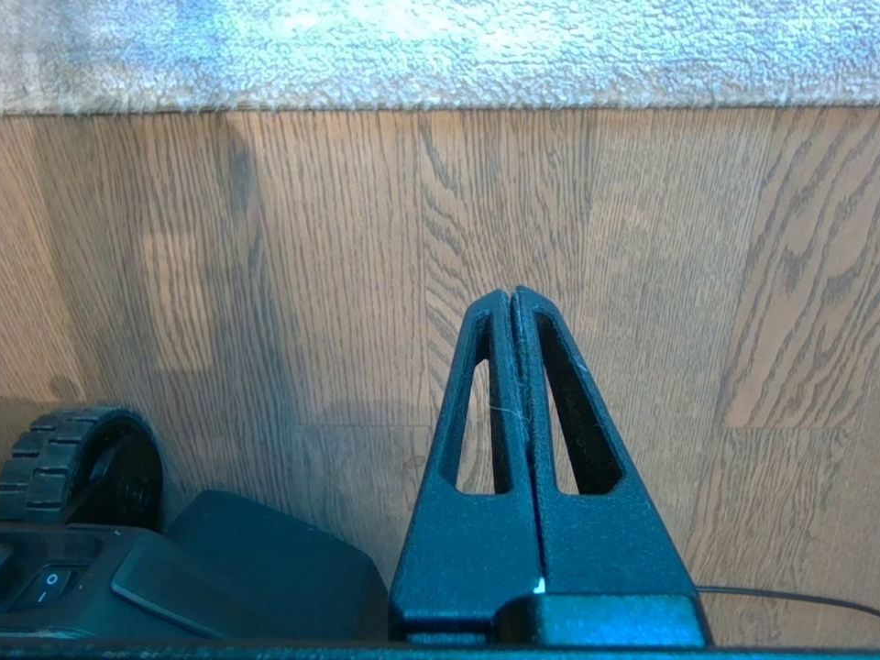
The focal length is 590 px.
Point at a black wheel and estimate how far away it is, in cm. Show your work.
Location: (80, 473)
Edge pixels: (5, 462), (160, 468)
Apparent span = sqrt((160 - 5)^2 + (468 - 462)^2) = 155 px
True span: about 12.1 cm
Depth = focal length * true span / apparent span = 590 * 12.1 / 155 = 46.1 cm
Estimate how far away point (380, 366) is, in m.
0.50
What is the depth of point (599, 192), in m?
0.43
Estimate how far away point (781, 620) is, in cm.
61.4
